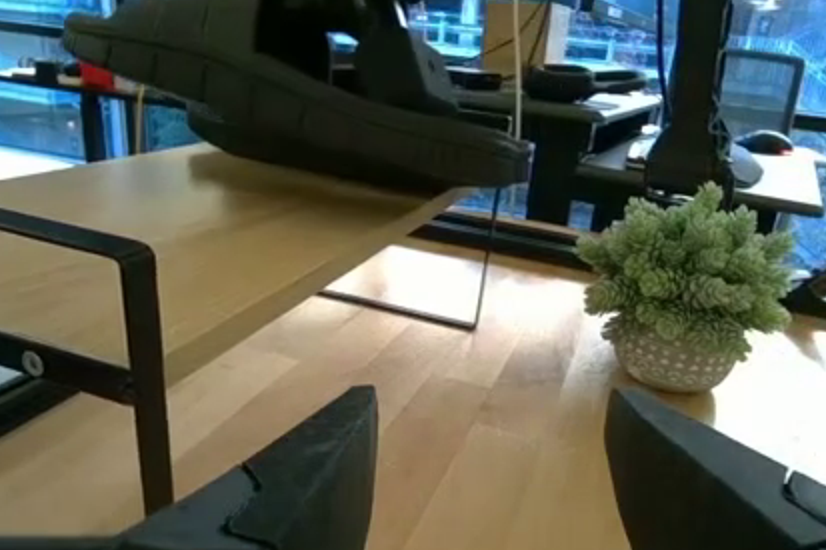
Counting only the direction the gripper points, the plant is ahead of the jaw tips by 0.32 metres.
The sideways correction needed to align the end effector with the plant is 0.16 metres to the right.
